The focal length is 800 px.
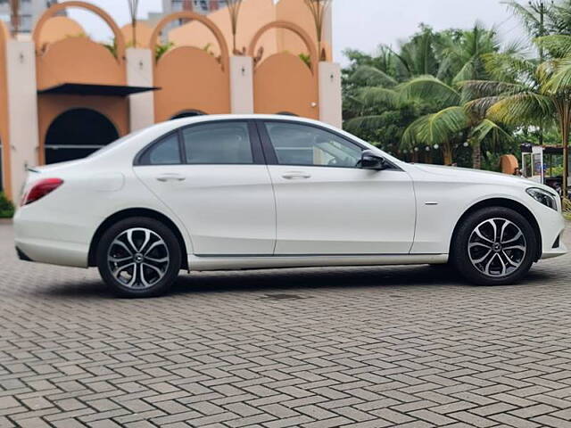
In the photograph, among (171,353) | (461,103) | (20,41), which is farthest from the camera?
(461,103)

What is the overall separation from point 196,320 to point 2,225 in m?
17.8

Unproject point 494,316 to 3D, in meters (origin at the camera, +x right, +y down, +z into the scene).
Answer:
(1.61, 0.78, 6.15)

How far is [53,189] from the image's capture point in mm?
7211

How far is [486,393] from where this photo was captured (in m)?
4.07

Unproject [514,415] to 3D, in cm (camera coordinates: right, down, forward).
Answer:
(106, 93, 370)

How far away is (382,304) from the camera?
6.79 metres

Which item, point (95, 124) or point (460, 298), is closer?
point (460, 298)

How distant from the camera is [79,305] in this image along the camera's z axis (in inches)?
281

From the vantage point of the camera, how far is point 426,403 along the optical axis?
393 centimetres

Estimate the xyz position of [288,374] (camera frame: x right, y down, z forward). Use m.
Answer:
(0.02, 0.90, 4.53)

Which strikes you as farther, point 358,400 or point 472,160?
point 472,160

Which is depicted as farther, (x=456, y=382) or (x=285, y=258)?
(x=285, y=258)

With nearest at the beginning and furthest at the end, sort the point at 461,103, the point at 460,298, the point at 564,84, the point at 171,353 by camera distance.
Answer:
the point at 171,353 < the point at 460,298 < the point at 564,84 < the point at 461,103

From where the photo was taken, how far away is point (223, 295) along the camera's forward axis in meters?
7.52

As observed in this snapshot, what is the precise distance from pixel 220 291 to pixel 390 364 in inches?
133

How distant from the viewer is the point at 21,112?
2445cm

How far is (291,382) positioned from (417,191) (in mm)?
3695

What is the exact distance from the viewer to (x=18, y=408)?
4.00m

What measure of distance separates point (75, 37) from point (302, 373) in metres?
23.3

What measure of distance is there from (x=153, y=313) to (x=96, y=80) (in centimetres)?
2026

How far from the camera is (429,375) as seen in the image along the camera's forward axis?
14.6ft

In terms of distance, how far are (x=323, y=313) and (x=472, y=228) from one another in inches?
81.2
